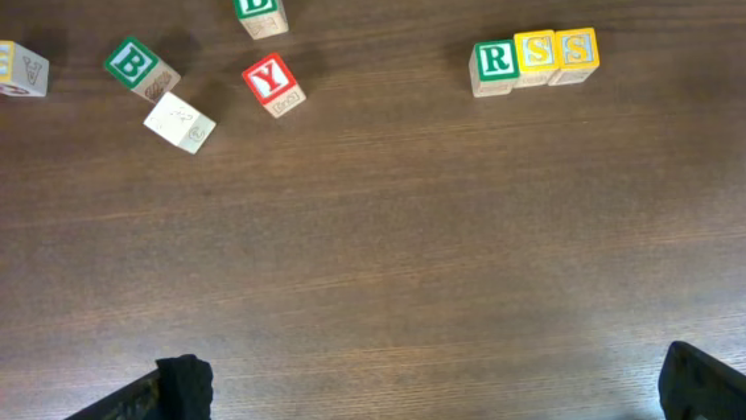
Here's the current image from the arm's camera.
The breadth of the red-edged cube located at (271, 81) is about 2.9 cm.
The 3D distance between the yellow-faced wooden cube located at (535, 44) and the red-edged cube located at (271, 81) comes to 19.5 cm.
